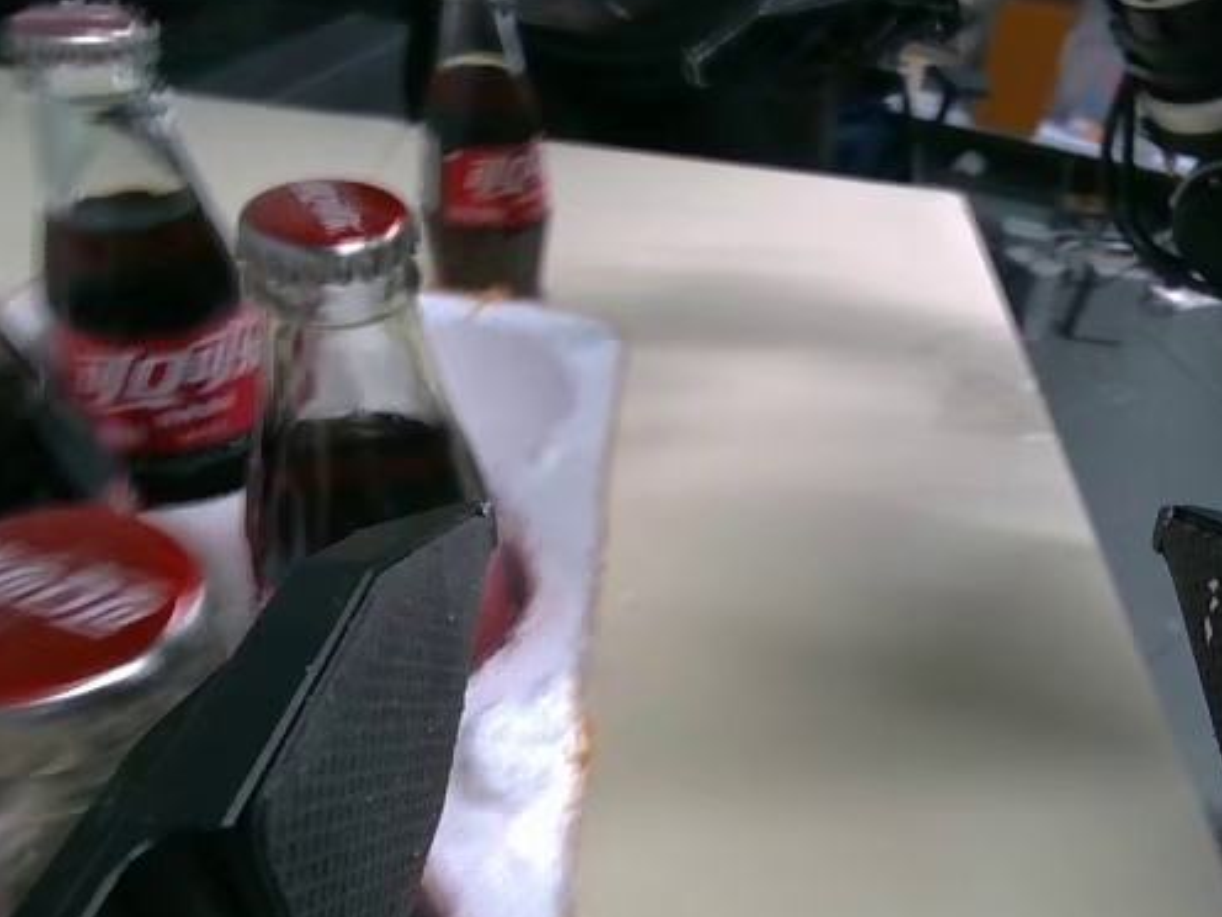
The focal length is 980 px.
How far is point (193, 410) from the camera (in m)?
0.249
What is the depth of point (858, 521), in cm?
39.3
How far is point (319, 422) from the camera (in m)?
0.176
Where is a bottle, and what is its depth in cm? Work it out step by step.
Pixel: (156, 341)
Edges: (110, 4), (178, 502)
Size in the image = √((178 - 110)² + (502 - 4)²) = 503 px
True size ≈ 12.1 cm
Distance = focal length × true size / size in the image = 980 × 12.1 / 503 = 23.6 cm
